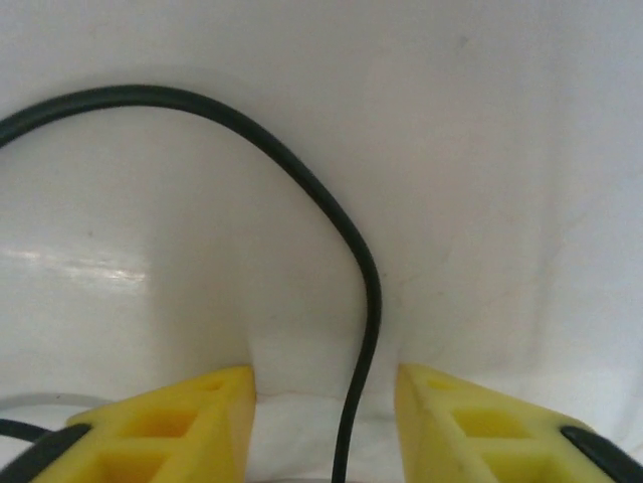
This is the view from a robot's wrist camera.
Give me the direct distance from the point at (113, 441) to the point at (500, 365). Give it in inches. 3
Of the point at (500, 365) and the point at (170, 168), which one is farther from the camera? point at (500, 365)
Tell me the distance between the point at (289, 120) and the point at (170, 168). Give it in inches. 1
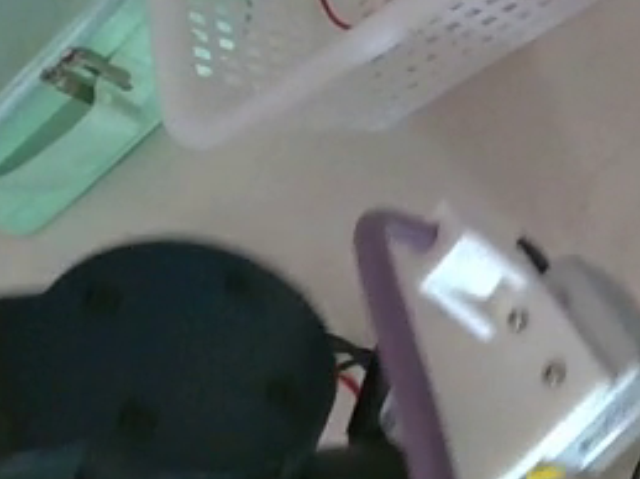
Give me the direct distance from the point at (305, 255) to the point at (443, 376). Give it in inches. 10
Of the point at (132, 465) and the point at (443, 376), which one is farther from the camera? point at (443, 376)
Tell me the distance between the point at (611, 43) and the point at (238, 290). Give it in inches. 11
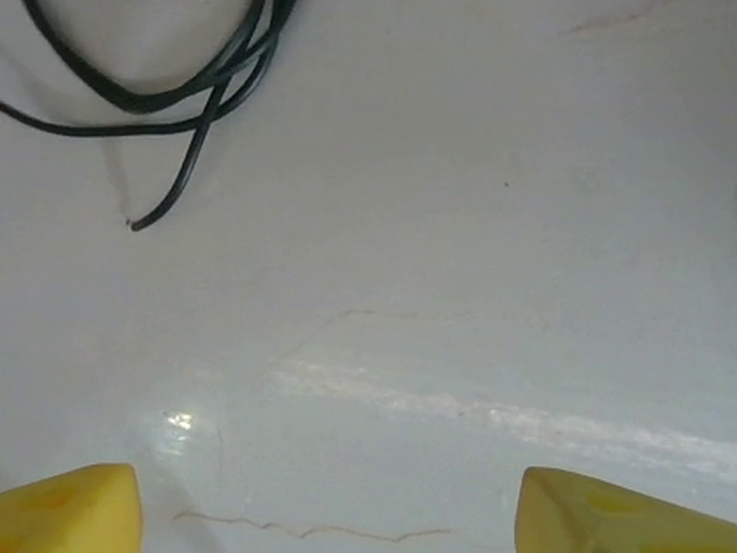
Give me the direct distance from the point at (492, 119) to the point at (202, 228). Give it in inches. 4
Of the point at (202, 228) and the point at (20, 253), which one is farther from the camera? point at (20, 253)
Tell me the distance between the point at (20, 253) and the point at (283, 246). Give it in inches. 4
